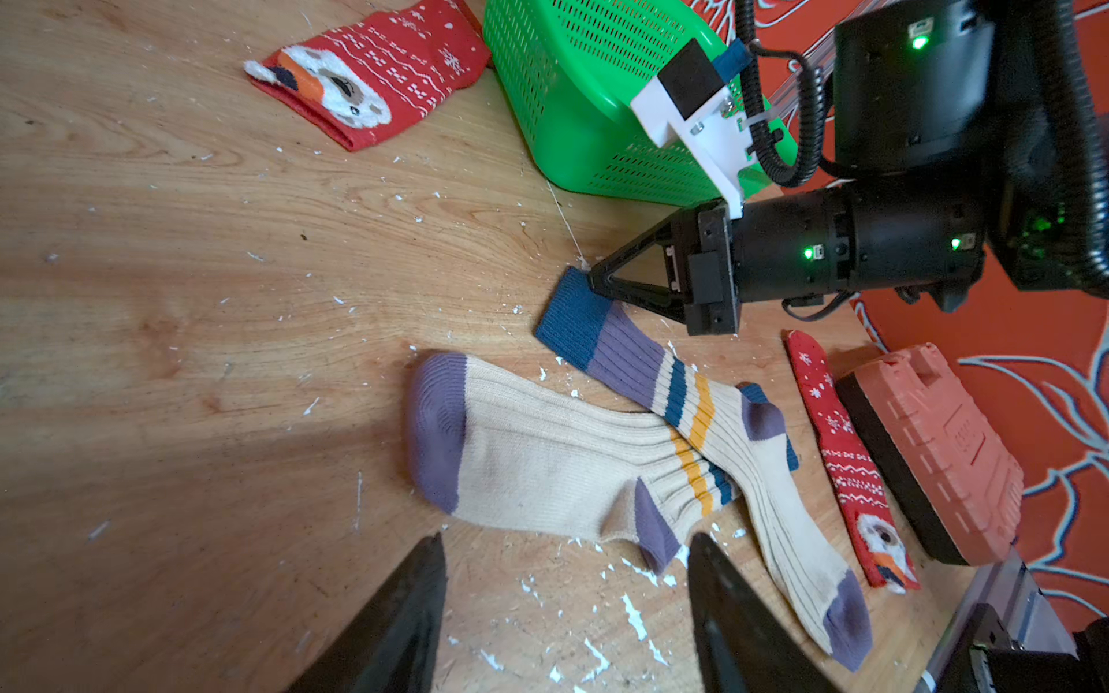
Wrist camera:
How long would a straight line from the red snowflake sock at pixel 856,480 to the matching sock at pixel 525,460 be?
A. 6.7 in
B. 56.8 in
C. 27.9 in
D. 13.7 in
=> D.
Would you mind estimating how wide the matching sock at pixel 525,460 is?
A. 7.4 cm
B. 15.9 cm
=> A.
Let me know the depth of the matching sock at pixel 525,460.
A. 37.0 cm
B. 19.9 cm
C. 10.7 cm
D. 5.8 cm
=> B.
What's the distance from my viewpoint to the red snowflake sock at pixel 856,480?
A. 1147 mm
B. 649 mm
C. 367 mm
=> C.
